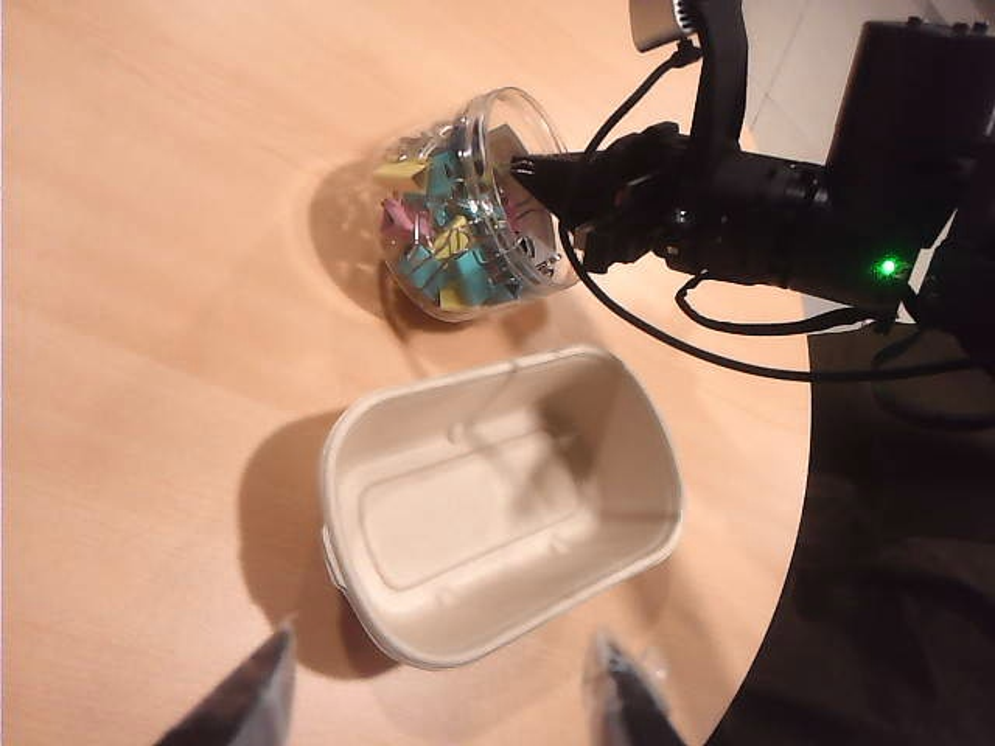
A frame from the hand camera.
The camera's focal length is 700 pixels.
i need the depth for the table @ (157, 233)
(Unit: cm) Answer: 31.6
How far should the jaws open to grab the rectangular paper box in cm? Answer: 11.2
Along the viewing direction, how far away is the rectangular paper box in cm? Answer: 34.8
